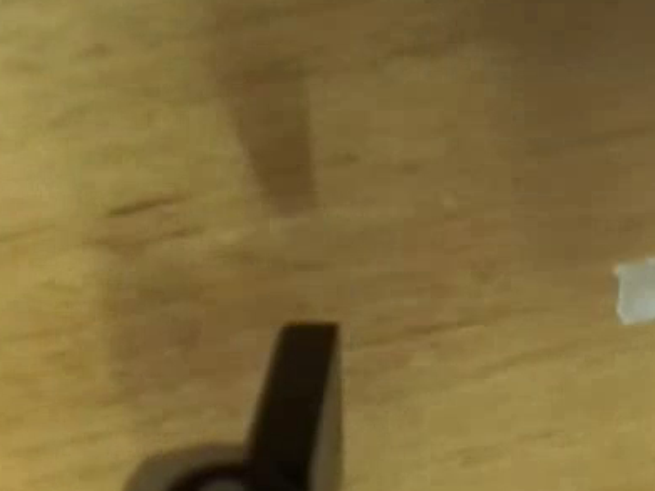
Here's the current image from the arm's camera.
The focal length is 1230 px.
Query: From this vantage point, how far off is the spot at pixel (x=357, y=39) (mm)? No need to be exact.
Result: Roughly 183 mm from the viewpoint.
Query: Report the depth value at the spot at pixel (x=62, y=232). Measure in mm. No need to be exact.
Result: 196 mm from the camera.
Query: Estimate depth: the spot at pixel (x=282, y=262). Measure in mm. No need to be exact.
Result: Depth: 200 mm.
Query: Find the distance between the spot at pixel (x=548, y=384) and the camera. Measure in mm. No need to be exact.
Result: The spot at pixel (x=548, y=384) sits about 215 mm away.
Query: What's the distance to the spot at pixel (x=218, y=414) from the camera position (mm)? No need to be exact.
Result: I'd estimate 215 mm.
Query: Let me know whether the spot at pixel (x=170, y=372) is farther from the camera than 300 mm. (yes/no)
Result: No
